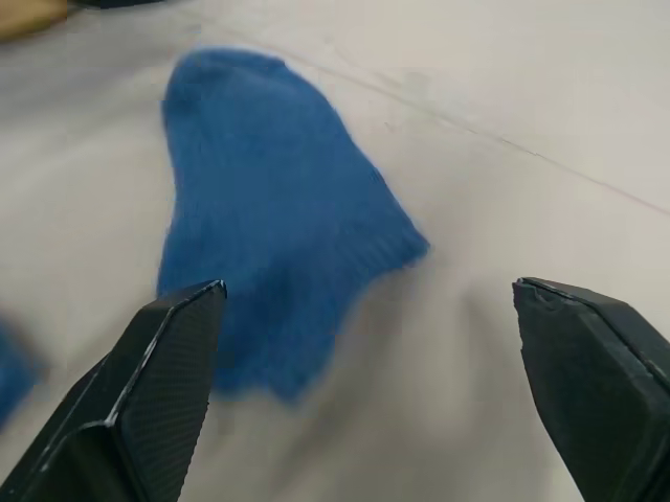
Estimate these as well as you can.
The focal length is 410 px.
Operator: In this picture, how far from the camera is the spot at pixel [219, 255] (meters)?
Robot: Close to 0.126 m.
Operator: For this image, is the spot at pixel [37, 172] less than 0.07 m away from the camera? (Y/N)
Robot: N
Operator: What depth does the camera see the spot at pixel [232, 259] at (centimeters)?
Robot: Estimated at 12.4 cm.
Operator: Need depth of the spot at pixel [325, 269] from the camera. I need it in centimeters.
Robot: Approximately 12.4 cm.
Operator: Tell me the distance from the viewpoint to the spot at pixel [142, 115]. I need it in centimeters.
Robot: Roughly 18.6 cm.
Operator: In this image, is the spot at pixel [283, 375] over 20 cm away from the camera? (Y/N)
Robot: N
